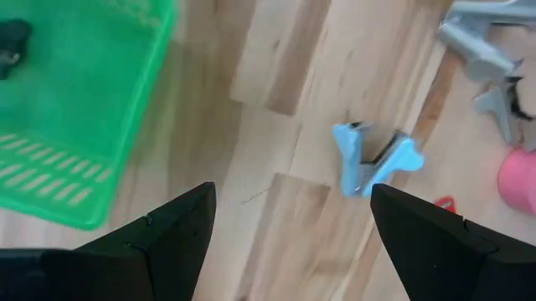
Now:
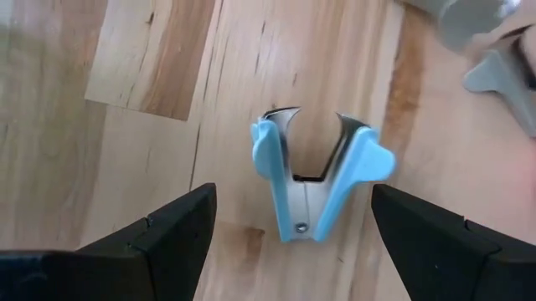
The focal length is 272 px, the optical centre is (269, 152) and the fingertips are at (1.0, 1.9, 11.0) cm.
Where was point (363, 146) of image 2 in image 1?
[405, 151]
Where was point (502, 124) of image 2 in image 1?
[490, 133]
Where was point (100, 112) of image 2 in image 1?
[238, 108]
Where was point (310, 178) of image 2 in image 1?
[366, 161]
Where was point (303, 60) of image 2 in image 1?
[371, 83]
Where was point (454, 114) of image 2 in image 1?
[461, 124]
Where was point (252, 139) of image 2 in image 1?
[334, 133]
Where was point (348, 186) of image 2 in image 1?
[390, 170]
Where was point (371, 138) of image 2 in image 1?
[411, 148]
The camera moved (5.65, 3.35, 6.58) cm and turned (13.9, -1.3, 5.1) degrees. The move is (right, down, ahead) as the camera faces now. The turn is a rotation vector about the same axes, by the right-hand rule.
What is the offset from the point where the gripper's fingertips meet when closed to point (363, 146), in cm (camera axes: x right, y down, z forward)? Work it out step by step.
In image 1: (405, 151)
Lens distortion: small
With the camera's turn undone = (405, 151) rotated by (-13.9, 1.3, -5.1) degrees = (419, 206)
Parallax in y = 206 − 146 = 60 px
Pixels from centre = 206 − 152 = 54 px
Depth = (focal length × move down − pixels from centre × move ahead) / parallax = (272 × 3.35 − 54 × 6.58) / 60 = (911.2 − 355.32) / 60 = 555.88 / 60 = 9.3 cm
Right of the camera = (x − centre x) × depth / focal length = (363 − 269) × 9.3 / 272 = 3.2 cm
Down from the camera = (y − centre y) × depth / focal length = (146 − 152) × 9.3 / 272 = -0.2 cm
From the fingertips = (right, down, depth) − fingertips = (3.2, -0.2, 9.3) − (1.0, 1.9, 11.0) = (2.2, -2.1, -1.7) cm
Between the fingers? no
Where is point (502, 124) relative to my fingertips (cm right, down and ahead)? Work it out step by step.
In image 1: (490, 133)
Lens distortion: small
With the camera's turn undone = (490, 133) rotated by (-13.9, 1.3, -5.1) degrees = (502, 179)
Parallax in y = 179 − 124 = 55 px
Pixels from centre = 179 − 152 = 27 px
Depth = (focal length × move down − pixels from centre × move ahead) / parallax = (272 × 3.35 − 27 × 6.58) / 55 = (911.2 − 177.66) / 55 = 733.54 / 55 = 13.3 cm
Right of the camera ≈ 11.6 cm
Down from the camera ≈ -1.4 cm
From the fingertips = (right, down, depth) − fingertips = (11.6, -1.4, 13.3) − (1.0, 1.9, 11.0) = (10.6, -3.3, 2.3) cm
Between the fingers? no
